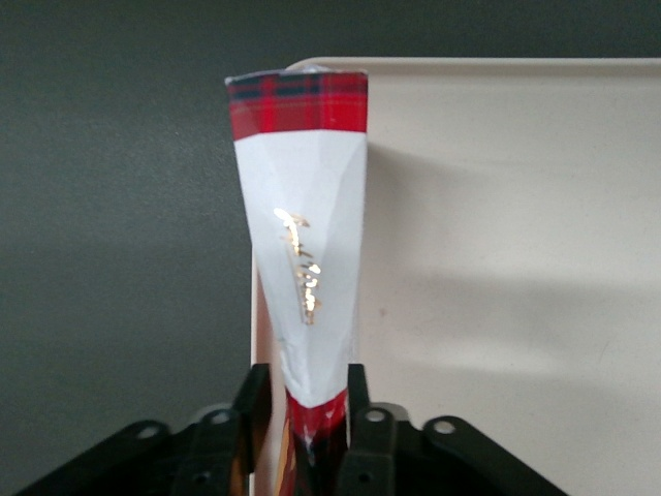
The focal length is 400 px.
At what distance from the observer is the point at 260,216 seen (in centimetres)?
11.3

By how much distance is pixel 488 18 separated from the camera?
0.667ft

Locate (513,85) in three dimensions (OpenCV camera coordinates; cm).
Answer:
(9.2, -8.6, 20.3)

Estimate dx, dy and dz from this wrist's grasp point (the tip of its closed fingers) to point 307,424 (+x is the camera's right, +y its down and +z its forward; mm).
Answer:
(4, -3, -48)

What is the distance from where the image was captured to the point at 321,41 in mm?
210

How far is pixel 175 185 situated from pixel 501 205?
0.18m

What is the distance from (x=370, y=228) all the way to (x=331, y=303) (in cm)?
10.4

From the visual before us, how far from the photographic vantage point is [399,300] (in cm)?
21.5

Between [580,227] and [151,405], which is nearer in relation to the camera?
[580,227]

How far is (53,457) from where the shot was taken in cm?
23.7

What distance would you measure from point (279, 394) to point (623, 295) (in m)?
0.19

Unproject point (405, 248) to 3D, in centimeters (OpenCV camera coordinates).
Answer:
(3.8, -0.3, 21.3)

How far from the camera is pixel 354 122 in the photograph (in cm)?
11.3

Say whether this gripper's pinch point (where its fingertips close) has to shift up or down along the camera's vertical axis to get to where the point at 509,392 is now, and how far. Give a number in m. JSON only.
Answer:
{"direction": "down", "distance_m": 0.022}

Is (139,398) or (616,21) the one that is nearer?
(616,21)

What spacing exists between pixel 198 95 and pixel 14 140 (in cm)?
10.9

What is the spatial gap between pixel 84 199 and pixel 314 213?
0.586 ft

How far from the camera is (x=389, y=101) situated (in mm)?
208

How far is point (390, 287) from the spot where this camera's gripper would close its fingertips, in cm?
7.5

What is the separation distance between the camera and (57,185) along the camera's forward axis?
0.23m

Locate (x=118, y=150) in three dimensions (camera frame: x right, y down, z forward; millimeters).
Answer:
(-120, -57, 222)

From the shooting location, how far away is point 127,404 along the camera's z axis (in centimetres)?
23.2

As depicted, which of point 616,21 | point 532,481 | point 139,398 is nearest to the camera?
point 532,481

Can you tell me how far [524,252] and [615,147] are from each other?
0.07 metres

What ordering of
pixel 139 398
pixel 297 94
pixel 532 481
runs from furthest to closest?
pixel 139 398 > pixel 297 94 > pixel 532 481

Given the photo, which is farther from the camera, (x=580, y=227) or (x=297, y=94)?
(x=580, y=227)

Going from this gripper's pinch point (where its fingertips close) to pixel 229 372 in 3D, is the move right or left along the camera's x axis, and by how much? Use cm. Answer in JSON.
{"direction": "left", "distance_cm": 4.7}
